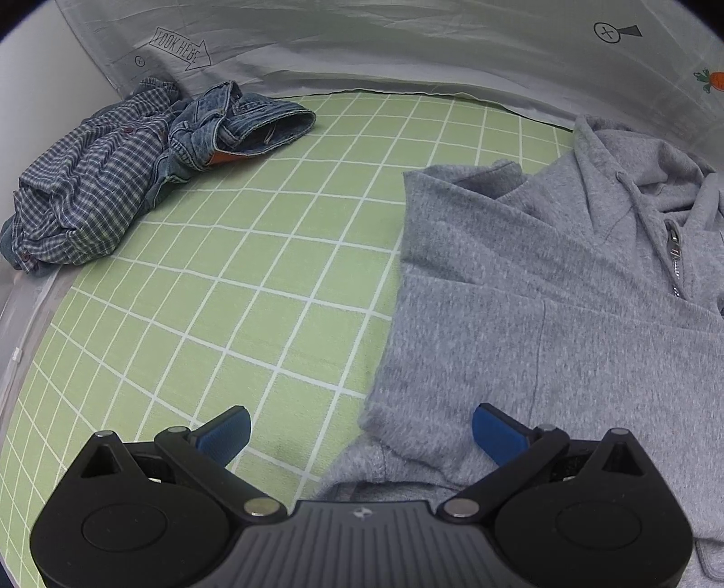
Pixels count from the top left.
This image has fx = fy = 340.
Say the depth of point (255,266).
Approximately 8.8 inches.
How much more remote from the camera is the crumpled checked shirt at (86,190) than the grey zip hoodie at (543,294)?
Approximately 2.7 inches.
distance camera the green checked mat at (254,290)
Approximately 8.4 inches.
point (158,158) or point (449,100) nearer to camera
Point (158,158).
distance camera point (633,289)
Approximately 6.0 inches.
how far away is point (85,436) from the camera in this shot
Approximately 7.1 inches.
